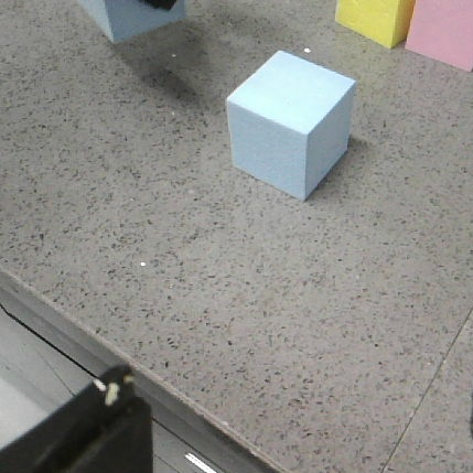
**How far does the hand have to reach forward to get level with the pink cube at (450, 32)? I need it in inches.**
about 14.6 in

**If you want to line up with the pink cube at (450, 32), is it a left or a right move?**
right

